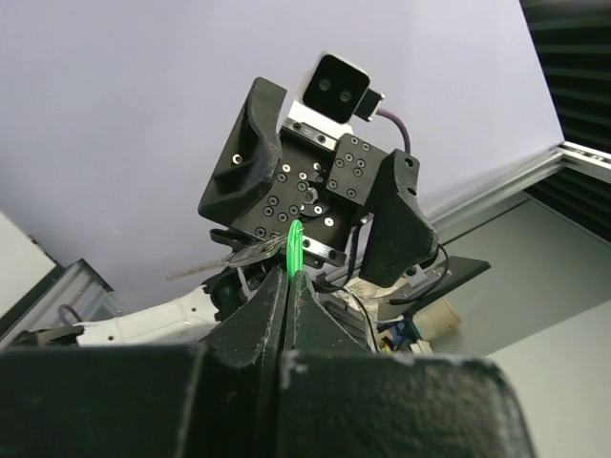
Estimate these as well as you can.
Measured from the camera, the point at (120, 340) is 48.5 cm away.
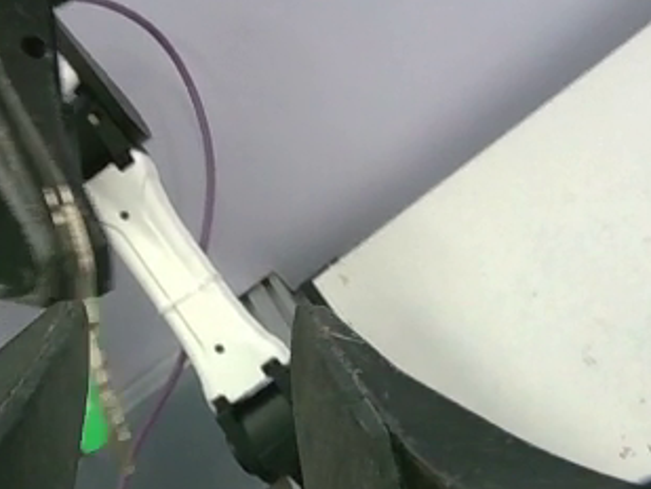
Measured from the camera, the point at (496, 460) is 8.2 cm away.
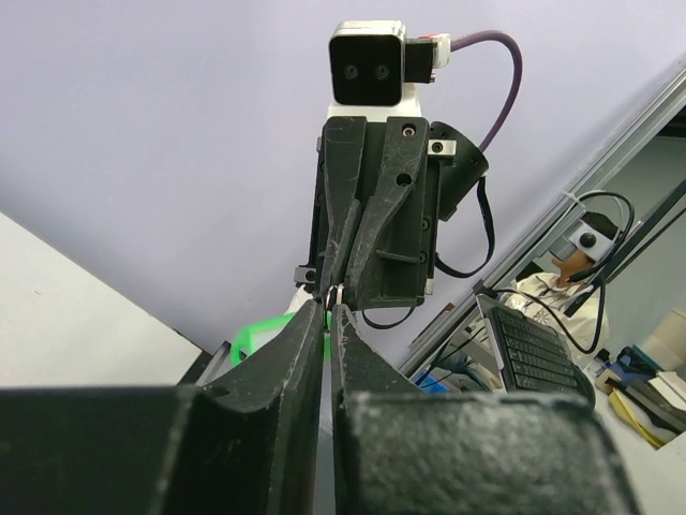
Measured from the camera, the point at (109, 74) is 66.0 cm away.
